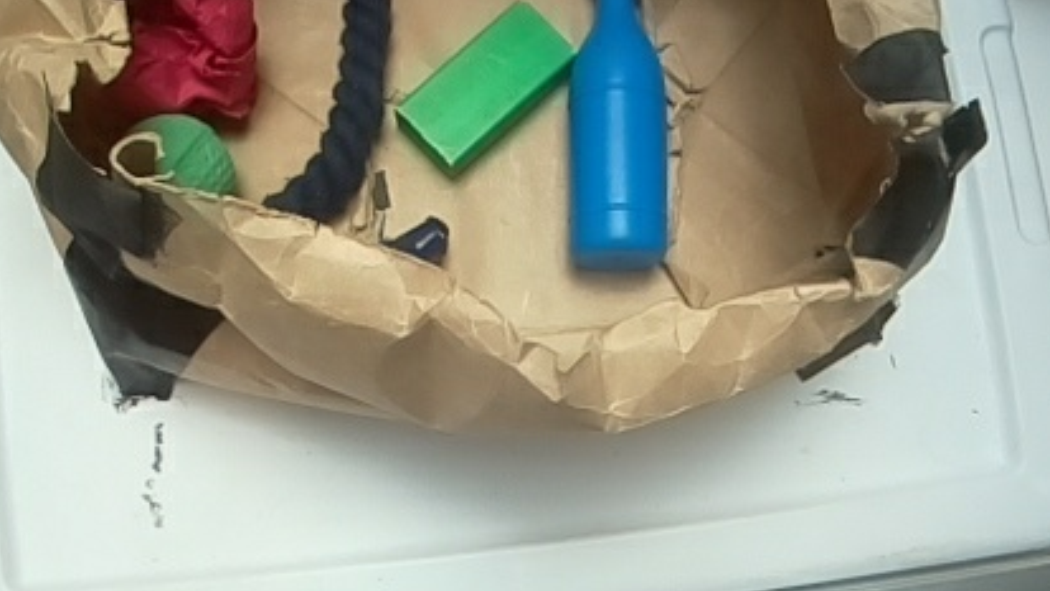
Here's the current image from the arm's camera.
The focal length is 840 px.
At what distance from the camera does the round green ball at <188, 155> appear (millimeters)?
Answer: 265 mm
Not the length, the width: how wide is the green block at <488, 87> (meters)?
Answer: 0.031 m
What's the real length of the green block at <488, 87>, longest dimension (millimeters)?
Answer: 63 mm
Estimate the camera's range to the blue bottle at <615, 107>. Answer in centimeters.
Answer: 27.3 cm
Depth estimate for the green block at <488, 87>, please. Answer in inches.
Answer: 11.2 in
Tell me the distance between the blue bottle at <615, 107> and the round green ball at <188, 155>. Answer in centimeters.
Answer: 13.9 cm
